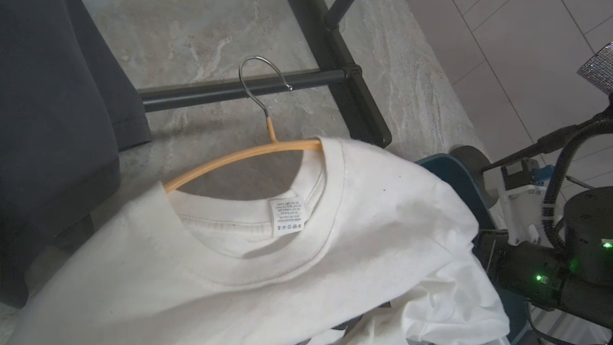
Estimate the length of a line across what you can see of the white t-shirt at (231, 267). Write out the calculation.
True span ≈ 37.2 cm
Opposite edges: (33, 299), (477, 229)
Span in the image = √((477 − 33)² + (299 − 229)²) = 449 px
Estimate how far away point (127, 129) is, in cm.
29.4
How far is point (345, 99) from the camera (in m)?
0.450
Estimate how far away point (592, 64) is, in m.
0.371
